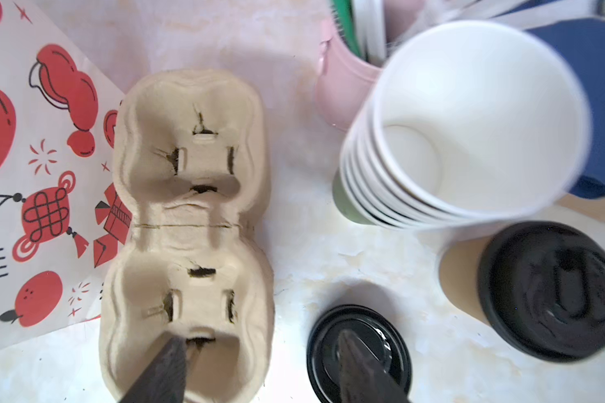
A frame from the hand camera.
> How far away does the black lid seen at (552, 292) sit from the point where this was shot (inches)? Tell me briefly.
Estimated at 7.2 inches.
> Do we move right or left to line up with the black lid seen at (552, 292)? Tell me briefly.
The black lid seen at (552, 292)? right.
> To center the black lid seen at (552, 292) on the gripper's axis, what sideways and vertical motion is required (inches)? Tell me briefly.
The gripper should go 7.5 inches right and 1.9 inches down.
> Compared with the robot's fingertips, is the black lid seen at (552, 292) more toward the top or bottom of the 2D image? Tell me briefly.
The black lid seen at (552, 292) is nearer the top of the 2D image than the robot's fingertips.
